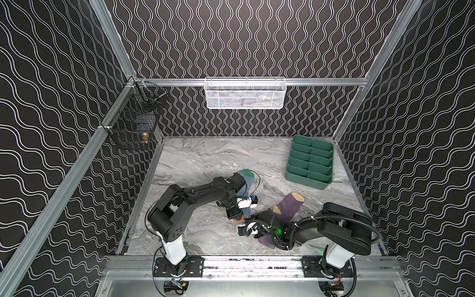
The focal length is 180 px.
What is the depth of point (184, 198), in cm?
51.8
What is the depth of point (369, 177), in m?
0.940
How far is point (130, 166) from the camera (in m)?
0.936
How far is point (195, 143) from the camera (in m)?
1.200
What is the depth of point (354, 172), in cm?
107.9
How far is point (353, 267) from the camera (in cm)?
71.4
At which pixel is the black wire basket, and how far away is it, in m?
(134, 121), 0.936 m
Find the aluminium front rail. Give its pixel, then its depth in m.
(280, 269), 0.769 m
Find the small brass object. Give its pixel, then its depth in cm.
(145, 136), 82.9 cm
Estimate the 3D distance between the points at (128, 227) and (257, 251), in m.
0.638
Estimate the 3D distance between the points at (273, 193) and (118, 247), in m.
0.783
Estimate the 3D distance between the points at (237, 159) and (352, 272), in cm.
75.2
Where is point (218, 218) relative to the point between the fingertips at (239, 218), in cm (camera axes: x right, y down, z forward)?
-10.4, 0.5, 1.7
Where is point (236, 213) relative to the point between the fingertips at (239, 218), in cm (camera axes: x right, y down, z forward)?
-1.2, -5.4, -9.2
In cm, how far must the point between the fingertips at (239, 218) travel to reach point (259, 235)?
12.1
